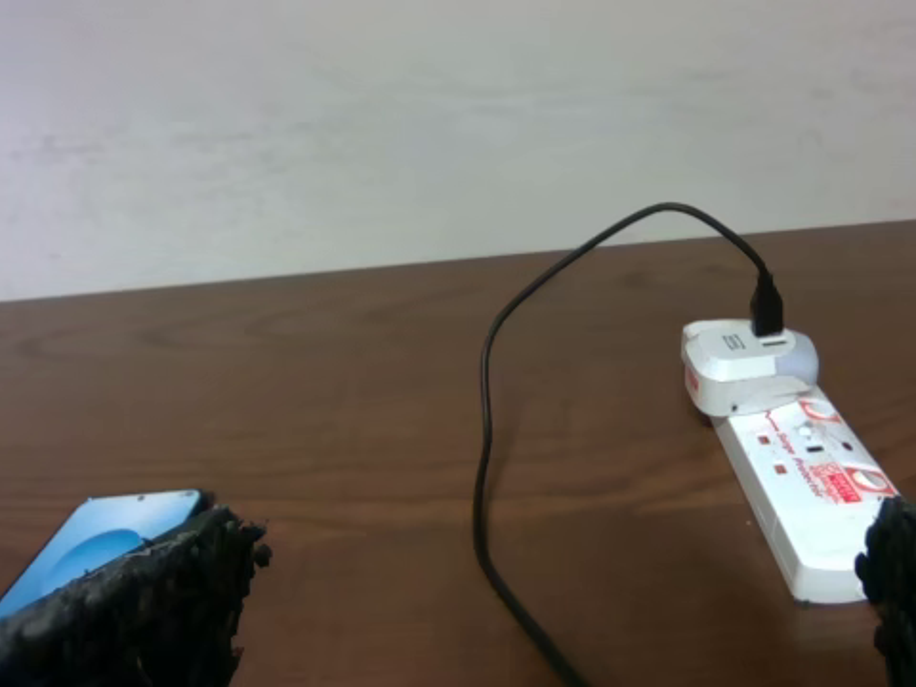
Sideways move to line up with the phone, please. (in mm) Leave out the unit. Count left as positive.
235
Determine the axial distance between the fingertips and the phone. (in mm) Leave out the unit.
189
